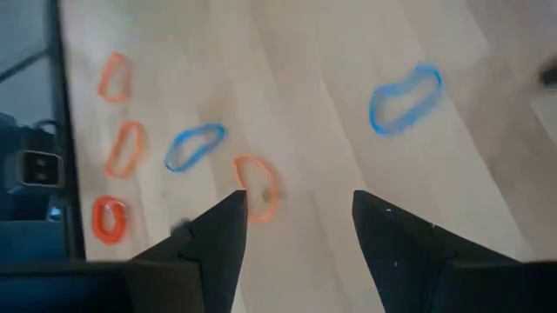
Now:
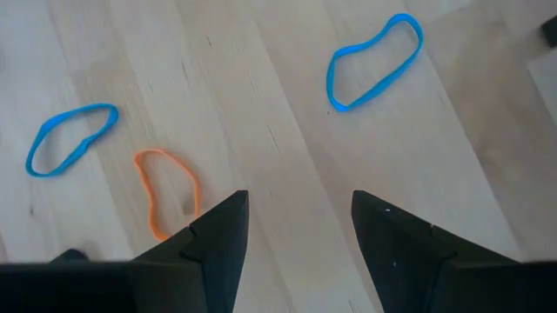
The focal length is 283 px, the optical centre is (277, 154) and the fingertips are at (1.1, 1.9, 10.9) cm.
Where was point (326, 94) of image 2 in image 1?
[369, 120]
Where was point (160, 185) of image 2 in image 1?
[249, 180]
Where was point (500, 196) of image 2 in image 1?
[510, 203]
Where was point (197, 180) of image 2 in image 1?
[274, 178]
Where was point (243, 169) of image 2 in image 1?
[308, 171]
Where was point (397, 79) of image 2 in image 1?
[423, 110]
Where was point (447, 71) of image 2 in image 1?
[463, 106]
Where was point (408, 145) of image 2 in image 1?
[432, 160]
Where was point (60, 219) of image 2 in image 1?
[181, 200]
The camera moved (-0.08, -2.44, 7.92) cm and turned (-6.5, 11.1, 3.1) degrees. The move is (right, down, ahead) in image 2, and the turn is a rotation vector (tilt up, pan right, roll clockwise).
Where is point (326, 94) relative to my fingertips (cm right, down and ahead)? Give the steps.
In image 1: (369, 120)
Lens distortion: small
Without the rotation = (369, 120) rotated by (6.5, -11.1, -3.1) degrees = (310, 86)
Parallax in x = 310 - 326 = -16 px
Pixels from centre = 310 - 277 = 33 px
Depth = (focal length · move right - pixels from centre · move ahead) / parallax = (283 · (-0.08) - 33 · 7.92) / (-16) = (-22.64 - 261.36) / (-16) = -284 / (-16) = 17.8 cm
Right of the camera = (x - centre x) · depth / focal length = (326 - 277) · 17.8 / 283 = 3.1 cm
Down from the camera = (y - centre y) · depth / focal length = (94 - 154) · 17.8 / 283 = -3.8 cm
From the fingertips = (right, down, depth) - fingertips = (3.1, -3.8, 17.8) - (1.1, 1.9, 10.9) = (2.0, -5.7, 6.9) cm
Would the fingertips close on that exact spot? no
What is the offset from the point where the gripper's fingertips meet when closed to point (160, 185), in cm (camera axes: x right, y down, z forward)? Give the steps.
In image 1: (249, 180)
Lens distortion: small
Without the rotation = (249, 180) rotated by (6.5, -11.1, -3.1) degrees = (193, 151)
Parallax in y = 151 - 185 = -34 px
Pixels from centre = 151 - 154 = -3 px
Depth = (focal length · move down - pixels from centre · move ahead) / parallax = (283 · (-2.44) - (-3) · 7.92) / (-34) = (-690.52 - (-23.76)) / (-34) = -666.76 / (-34) = 19.6 cm
Right of the camera = (x - centre x) · depth / focal length = (160 - 277) · 19.6 / 283 = -8.1 cm
Down from the camera = (y - centre y) · depth / focal length = (185 - 154) · 19.6 / 283 = 2.1 cm
From the fingertips = (right, down, depth) - fingertips = (-8.1, 2.1, 19.6) - (1.1, 1.9, 10.9) = (-9.2, 0.2, 8.7) cm
Would the fingertips close on that exact spot? no
